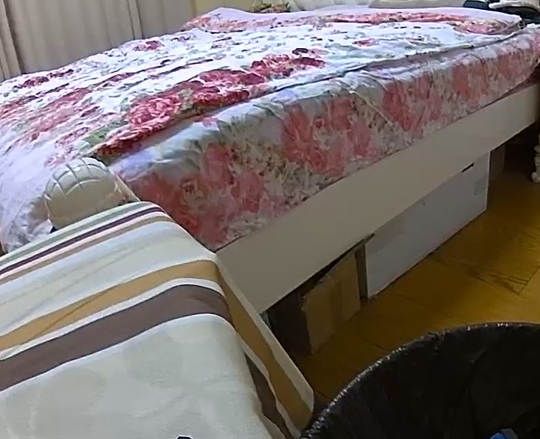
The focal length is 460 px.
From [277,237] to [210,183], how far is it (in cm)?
18.6

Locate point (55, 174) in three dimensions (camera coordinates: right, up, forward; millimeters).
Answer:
(-253, 64, 503)

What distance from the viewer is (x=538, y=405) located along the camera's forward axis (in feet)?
0.892

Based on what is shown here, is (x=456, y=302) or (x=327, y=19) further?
(x=327, y=19)

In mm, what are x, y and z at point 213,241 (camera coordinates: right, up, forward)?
(-87, -32, 710)

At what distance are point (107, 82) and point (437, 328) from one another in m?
1.064

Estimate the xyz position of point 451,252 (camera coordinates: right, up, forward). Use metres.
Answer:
(0.532, -0.087, 1.289)

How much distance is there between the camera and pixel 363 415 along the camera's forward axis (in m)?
0.259

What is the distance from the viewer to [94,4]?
256.9 cm

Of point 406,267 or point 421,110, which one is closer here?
point 421,110

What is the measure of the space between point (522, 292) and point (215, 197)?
2.870 ft

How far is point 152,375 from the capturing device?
206 mm

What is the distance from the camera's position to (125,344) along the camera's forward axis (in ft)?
0.751

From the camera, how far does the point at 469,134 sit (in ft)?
3.918

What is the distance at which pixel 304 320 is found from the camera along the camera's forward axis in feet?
3.153

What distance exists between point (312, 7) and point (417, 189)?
186.7 centimetres

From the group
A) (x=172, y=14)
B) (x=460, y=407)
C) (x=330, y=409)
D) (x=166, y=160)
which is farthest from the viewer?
(x=172, y=14)

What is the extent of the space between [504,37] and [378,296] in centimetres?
92.4

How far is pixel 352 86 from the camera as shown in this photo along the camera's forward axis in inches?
32.98

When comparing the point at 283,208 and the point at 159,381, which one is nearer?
the point at 159,381

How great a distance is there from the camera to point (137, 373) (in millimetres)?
209

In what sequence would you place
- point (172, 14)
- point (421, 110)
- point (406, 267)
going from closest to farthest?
point (421, 110), point (406, 267), point (172, 14)

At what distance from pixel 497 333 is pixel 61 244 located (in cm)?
34.4
